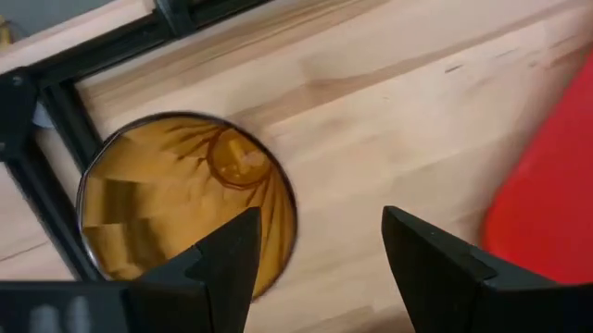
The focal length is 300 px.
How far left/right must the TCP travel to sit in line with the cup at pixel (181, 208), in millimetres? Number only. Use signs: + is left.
+124
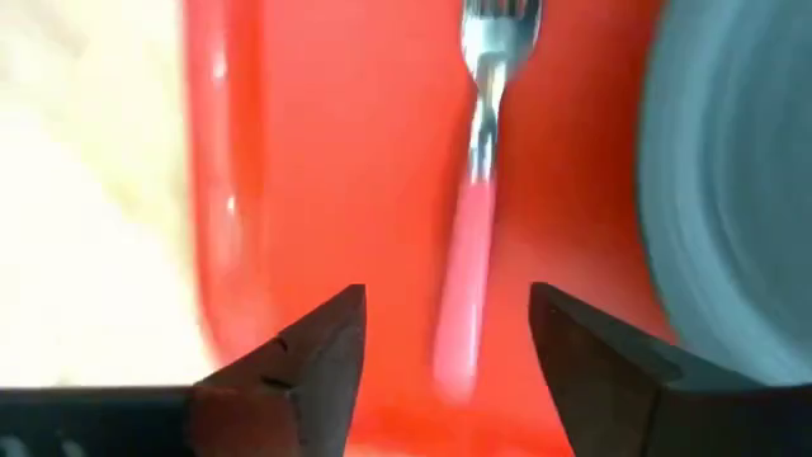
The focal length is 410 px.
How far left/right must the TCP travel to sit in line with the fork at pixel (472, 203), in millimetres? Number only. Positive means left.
-13
